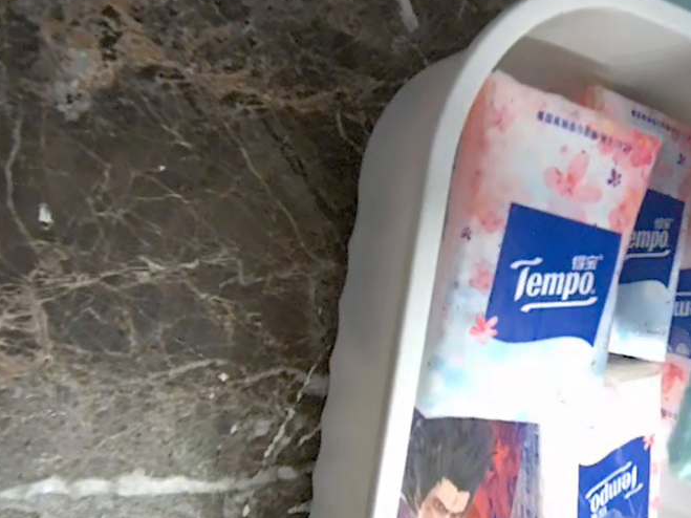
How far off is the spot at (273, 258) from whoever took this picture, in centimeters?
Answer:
20.0cm
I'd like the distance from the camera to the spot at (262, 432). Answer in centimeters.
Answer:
20.4cm
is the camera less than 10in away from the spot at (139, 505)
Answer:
yes
